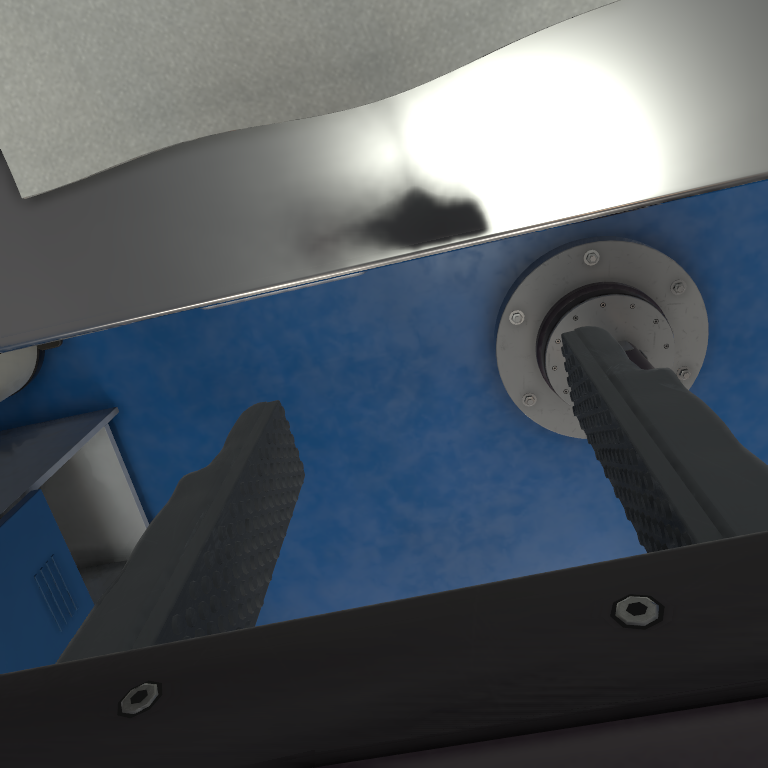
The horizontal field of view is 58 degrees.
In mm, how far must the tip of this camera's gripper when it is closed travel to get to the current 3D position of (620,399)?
63

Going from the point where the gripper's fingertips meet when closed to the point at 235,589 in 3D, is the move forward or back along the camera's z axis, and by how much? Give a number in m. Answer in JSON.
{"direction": "back", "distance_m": 0.056}

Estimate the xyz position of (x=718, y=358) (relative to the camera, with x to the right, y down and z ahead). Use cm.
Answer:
(59.8, -4.6, 124.1)

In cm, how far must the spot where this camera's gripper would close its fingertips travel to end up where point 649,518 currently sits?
8.0

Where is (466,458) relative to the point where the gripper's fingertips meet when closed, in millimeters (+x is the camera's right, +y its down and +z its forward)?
(148, 138, 1158)

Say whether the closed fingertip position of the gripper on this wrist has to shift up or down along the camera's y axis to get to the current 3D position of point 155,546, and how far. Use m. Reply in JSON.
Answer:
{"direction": "down", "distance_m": 0.023}

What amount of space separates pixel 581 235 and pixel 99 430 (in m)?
0.926

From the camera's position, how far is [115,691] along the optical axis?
0.242 feet

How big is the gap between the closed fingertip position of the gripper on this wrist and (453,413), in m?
1.133

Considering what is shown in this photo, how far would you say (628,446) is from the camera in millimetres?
119

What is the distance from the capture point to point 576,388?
16.5cm

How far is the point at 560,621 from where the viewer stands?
66 mm

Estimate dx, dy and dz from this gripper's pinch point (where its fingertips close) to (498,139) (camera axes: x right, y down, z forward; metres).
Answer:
(0.036, -0.108, 0.105)

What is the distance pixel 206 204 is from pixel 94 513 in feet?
3.963

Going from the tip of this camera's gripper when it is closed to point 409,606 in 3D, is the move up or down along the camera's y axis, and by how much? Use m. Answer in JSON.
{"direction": "down", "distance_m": 0.017}

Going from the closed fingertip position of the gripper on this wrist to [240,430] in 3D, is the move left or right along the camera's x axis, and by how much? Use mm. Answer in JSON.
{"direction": "left", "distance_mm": 47}

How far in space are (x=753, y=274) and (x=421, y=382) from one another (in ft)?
1.970

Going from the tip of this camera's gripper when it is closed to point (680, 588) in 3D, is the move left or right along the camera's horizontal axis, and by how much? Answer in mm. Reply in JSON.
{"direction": "right", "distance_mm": 17}

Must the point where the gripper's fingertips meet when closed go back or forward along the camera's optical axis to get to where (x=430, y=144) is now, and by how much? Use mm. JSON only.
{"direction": "forward", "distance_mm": 107}

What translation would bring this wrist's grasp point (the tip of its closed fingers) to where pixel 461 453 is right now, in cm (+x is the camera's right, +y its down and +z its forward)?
(13.8, 12.8, 115.5)
